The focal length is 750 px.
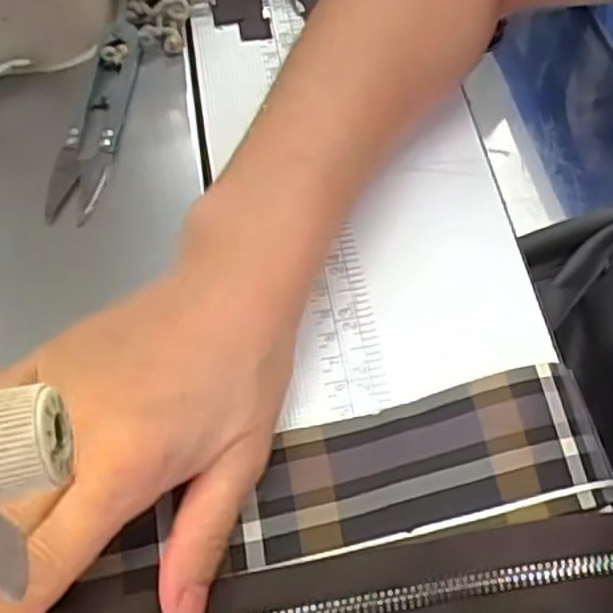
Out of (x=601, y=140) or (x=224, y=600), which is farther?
(x=601, y=140)

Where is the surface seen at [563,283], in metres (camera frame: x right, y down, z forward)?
(0.166, -0.015, 0.470)

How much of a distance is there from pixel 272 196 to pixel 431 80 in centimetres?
9.8

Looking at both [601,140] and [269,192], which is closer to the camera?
[269,192]

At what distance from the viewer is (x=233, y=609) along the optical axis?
23.7 centimetres

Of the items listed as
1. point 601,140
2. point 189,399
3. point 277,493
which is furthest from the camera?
point 601,140

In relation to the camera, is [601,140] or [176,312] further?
[601,140]

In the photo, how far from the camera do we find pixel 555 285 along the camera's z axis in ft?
1.539

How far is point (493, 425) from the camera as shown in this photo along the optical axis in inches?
10.06

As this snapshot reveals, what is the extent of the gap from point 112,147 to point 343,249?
0.109 meters

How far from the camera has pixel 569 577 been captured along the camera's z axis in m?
0.233

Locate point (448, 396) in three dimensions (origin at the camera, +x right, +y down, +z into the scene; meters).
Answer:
(0.051, 0.032, 0.264)

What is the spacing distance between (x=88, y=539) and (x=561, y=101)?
0.594 metres

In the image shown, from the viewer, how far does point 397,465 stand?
25.7 cm

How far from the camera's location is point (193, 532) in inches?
9.20

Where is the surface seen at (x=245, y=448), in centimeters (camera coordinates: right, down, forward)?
(-1.9, 4.5, 24.0)

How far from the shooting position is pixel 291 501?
0.256 meters

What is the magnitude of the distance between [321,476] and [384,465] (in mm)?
22

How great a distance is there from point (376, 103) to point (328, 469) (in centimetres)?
14.0

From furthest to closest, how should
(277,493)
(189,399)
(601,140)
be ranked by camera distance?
(601,140)
(277,493)
(189,399)

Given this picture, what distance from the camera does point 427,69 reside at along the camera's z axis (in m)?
0.307

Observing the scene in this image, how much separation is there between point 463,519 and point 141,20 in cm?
26.6

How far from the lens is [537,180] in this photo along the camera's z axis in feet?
2.073
